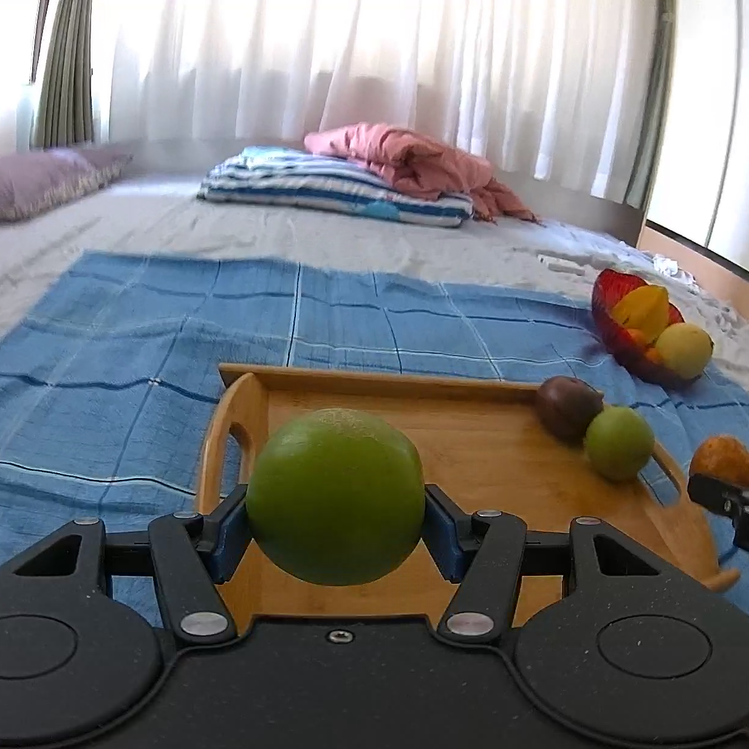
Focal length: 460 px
<question>If this photo were mirrored by mistake, on which side of the large green fruit at (335, 494) would the small green fruit at (619, 442) appear, right or left?</question>
<answer>left</answer>
<question>If the gripper is at the image centre, which way, right or left, must it move in the image to reach the dark brown fruit at (567, 406)?</question>
<answer>right</answer>
<question>Sorting items by how far they are from the camera, farthest first, does the large green fruit at (335, 494) come after the dark brown fruit at (567, 406)?</question>
<answer>yes</answer>
<question>If the image were flipped so that left becomes right, which side of the dark brown fruit at (567, 406) would the large green fruit at (335, 494) be on, left or right?</question>
<answer>right</answer>
<question>Would the purple pillow at (20, 186) appear on the left or right if this photo were shown unmirrored?</question>
<answer>left</answer>
<question>If the small green fruit at (619, 442) and the orange fruit at (722, 460) were towed in a line straight toward the camera, would the orange fruit at (722, 460) be in front?</question>
<answer>yes</answer>
